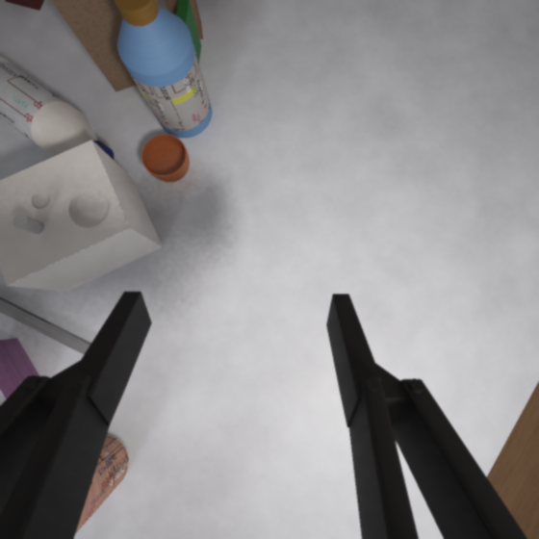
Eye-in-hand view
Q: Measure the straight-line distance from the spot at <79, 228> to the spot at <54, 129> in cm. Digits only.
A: 12.3
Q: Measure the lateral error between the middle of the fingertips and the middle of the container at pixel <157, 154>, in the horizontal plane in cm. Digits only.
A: 19.7
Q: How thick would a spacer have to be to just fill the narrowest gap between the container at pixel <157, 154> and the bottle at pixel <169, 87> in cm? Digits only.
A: 1.0
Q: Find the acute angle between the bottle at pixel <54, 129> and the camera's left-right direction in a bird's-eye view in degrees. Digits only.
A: 36
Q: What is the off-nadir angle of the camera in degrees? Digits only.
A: 8
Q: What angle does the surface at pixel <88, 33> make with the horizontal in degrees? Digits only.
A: 90
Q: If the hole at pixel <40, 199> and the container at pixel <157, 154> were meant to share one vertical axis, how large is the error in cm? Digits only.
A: 11.2
